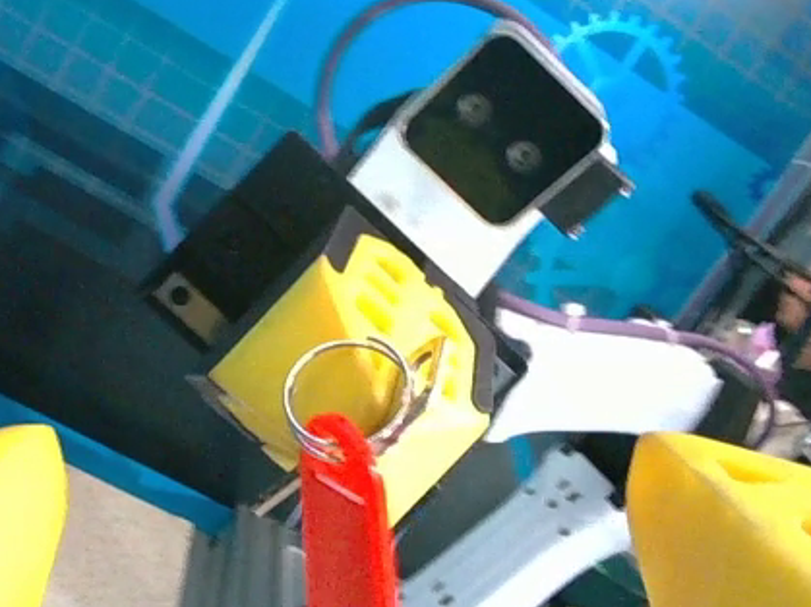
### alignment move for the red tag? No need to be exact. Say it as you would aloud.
Right one millimetre / down thirty millimetres

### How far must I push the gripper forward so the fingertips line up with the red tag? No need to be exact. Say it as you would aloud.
Fourteen millimetres

